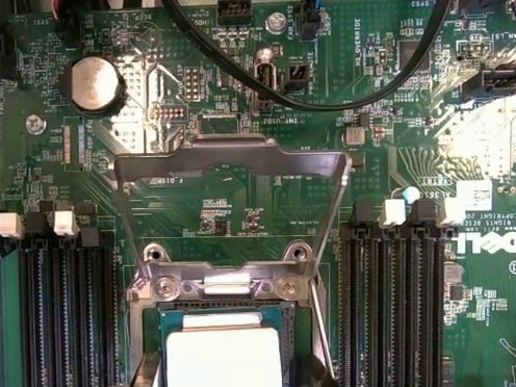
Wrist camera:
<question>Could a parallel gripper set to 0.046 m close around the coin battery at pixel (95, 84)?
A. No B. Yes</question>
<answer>B.</answer>
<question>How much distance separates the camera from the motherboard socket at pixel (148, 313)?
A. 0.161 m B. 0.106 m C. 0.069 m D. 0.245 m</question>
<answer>A.</answer>
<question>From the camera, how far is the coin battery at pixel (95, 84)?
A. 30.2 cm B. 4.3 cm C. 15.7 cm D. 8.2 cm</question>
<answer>C.</answer>
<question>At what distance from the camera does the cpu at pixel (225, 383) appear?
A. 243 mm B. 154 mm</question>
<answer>B.</answer>
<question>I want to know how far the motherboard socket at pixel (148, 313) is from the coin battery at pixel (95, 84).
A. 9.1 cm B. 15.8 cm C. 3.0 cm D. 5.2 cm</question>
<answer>A.</answer>
